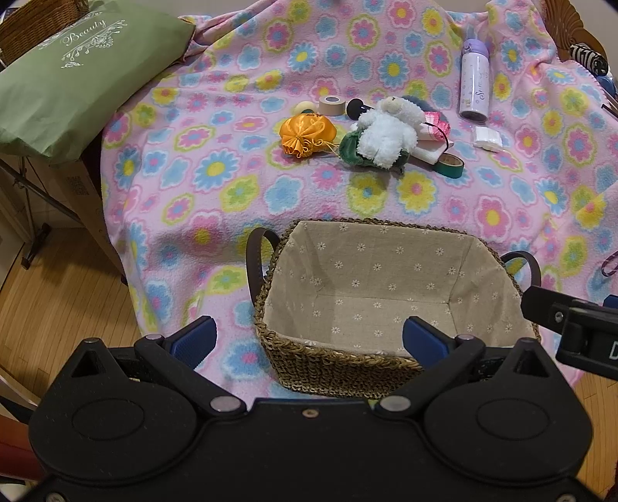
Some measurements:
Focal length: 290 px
> What distance separates the spot at pixel [266, 218] from the camera? Tell me briefly.
Close to 33.2cm.
> In this picture, how far from the camera is the spot at pixel [460, 201]? Tell me briefly.
The camera is 33.2cm from the spot at pixel [460, 201].
> distance from camera to the spot at pixel [336, 246]? Tell me briefly.
Around 33.3cm.
> Using depth, how far is the spot at pixel [367, 119] from the spot at pixel [545, 336]? Tell me briefly.
Around 34.6cm.
> Distance, the spot at pixel [415, 214] to the spot at pixel [336, 246]? Tell me briefly.
Straight line: 10.3cm.
> Checking: how far is the spot at pixel [545, 336] from my camera right now? Tell me briefly.
It's 25.0cm away.
> Compare the depth of the spot at pixel [376, 384] and the spot at pixel [367, 119]. Which is farther? Tell me briefly.
The spot at pixel [367, 119], it's more distant.
